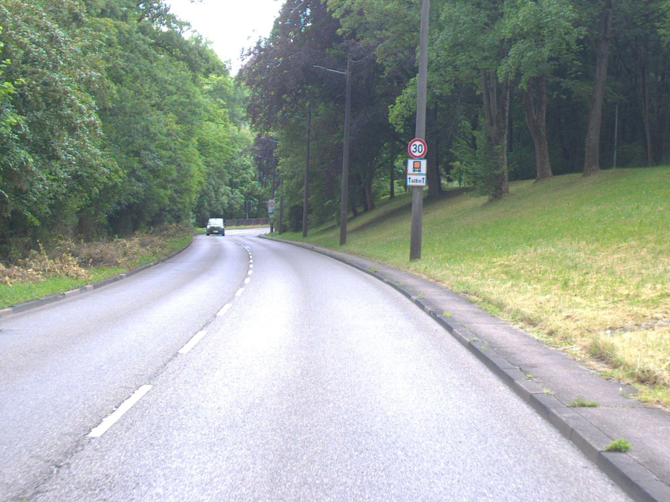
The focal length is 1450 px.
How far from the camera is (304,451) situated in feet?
31.6

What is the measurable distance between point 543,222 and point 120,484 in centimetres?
3810

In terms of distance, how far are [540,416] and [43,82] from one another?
934 inches

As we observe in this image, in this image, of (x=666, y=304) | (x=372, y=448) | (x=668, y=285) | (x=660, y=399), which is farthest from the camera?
(x=668, y=285)

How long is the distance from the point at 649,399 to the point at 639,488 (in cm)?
375

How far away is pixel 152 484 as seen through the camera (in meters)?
8.48

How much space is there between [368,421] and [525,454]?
5.80 feet

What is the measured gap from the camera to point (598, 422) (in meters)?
10.3

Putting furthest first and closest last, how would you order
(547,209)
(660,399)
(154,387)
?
(547,209), (154,387), (660,399)

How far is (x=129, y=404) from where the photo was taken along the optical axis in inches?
469

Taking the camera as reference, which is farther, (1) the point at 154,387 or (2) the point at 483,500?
(1) the point at 154,387

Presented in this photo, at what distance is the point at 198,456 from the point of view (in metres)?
9.46

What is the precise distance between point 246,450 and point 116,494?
5.31 feet

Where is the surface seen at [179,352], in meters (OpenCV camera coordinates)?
(-1.76, 1.14, 16.44)

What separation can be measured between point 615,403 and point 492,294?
15142 mm

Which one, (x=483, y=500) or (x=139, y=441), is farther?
(x=139, y=441)

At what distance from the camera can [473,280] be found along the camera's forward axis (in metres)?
31.4

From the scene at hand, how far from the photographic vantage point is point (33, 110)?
33931mm

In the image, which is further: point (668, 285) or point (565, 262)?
point (565, 262)

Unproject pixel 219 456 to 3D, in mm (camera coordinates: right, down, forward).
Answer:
(-753, 1330, 9436)

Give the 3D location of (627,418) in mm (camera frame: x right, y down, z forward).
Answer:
(2148, 1222, 10585)

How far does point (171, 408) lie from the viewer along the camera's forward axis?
38.5ft

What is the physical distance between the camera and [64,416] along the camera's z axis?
11.2 metres
